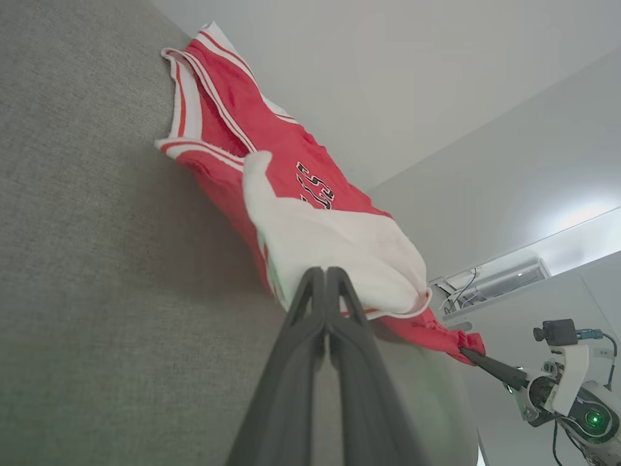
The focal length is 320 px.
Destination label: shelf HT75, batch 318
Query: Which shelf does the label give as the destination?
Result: The label gives shelf HT75 as the destination.
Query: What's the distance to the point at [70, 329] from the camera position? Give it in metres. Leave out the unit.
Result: 0.139
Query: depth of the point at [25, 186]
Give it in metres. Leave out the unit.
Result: 0.147
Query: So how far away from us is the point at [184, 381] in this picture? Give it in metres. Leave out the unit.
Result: 0.165
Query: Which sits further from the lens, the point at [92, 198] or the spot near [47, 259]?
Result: point at [92, 198]
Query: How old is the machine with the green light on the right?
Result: Can't tell from the photo
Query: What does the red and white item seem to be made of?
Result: Fabric
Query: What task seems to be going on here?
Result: Robot grippers seem to be handling a red and white jersey, perhaps to fold or straighten it.
